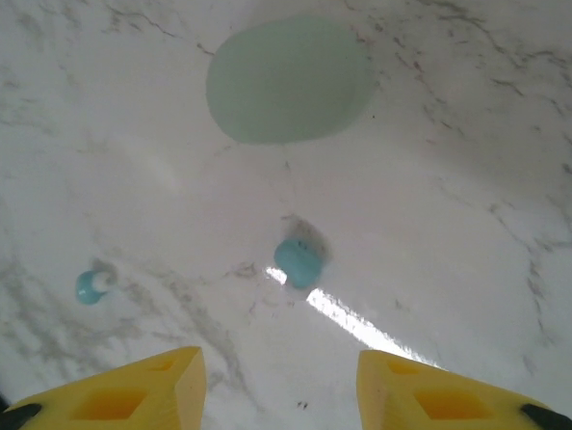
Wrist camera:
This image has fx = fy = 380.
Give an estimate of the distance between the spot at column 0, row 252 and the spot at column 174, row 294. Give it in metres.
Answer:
roughly 0.176 metres
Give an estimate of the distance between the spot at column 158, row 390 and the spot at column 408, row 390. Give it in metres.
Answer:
roughly 0.045 metres
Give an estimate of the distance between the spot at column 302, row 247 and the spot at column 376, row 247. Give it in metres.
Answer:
roughly 0.030 metres
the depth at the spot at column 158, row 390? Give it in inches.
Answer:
roughly 2.7 inches
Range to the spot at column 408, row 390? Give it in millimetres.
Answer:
roughly 68 millimetres
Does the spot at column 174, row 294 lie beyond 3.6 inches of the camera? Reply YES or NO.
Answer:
YES
